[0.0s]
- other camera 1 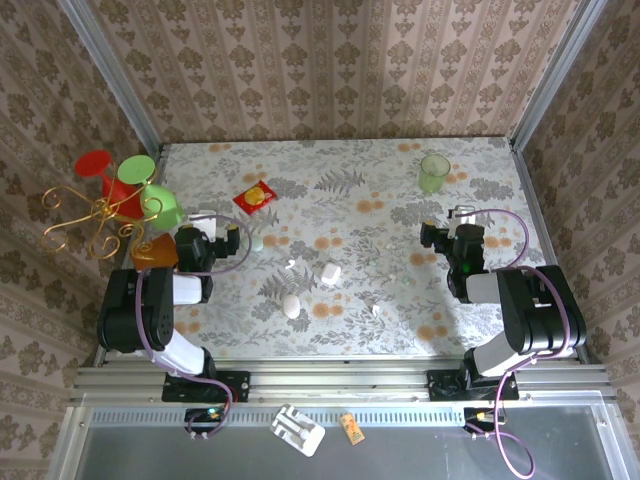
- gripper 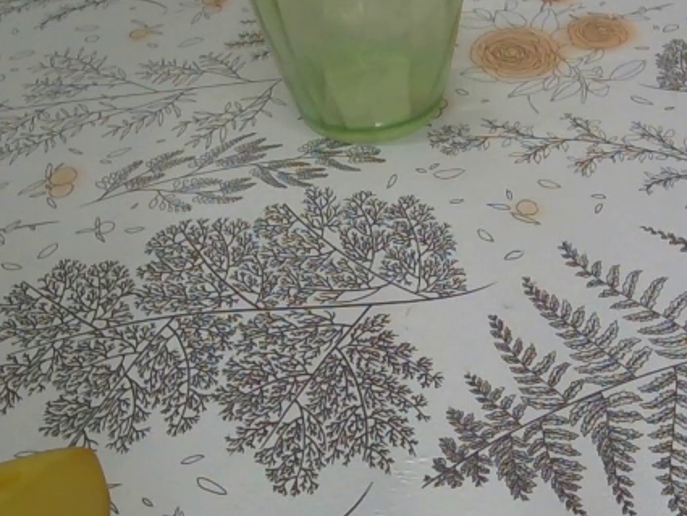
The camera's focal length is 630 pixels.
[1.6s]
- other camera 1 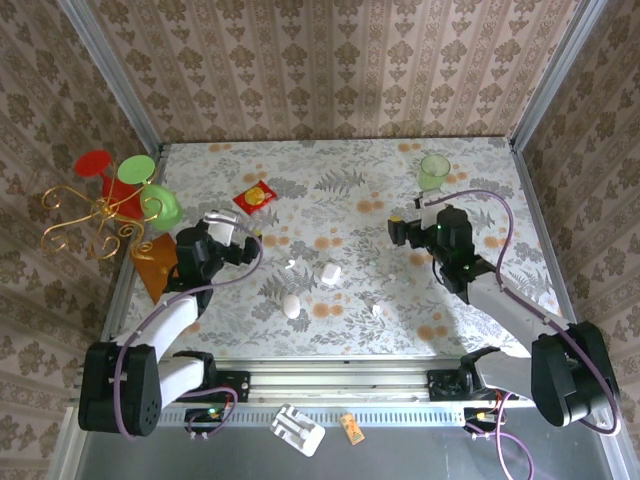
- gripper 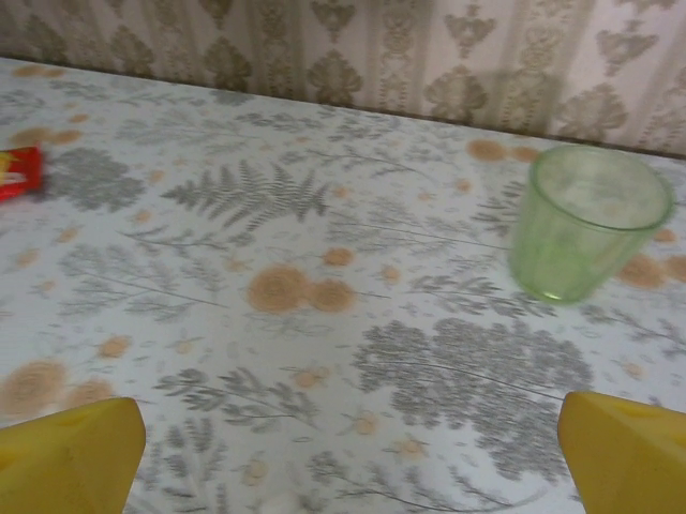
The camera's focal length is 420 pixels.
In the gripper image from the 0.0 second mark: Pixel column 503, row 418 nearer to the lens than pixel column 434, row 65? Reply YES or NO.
YES
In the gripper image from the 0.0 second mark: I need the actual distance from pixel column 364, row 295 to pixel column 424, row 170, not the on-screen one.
About 2.3 inches apart.
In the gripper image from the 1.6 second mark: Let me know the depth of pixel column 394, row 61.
Somewhere near 18.1 inches.
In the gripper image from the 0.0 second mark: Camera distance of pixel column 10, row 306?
Estimated at 8.5 inches.
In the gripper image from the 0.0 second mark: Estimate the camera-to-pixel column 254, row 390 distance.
Looks like 7.3 inches.
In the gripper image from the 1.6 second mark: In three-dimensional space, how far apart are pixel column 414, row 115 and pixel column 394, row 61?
My estimate is 2.6 inches.
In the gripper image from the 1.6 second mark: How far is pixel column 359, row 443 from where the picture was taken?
The camera is 9.7 inches from pixel column 359, row 443.
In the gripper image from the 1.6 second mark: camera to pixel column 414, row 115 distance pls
Approximately 19.5 inches.
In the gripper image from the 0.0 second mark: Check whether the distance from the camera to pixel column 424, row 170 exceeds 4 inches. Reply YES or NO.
YES
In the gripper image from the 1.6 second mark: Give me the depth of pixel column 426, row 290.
The depth is 12.6 inches.
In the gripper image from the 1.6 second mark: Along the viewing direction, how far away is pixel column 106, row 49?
About 22.0 inches.
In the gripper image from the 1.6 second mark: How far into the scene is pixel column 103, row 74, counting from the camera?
Maybe 22.1 inches.
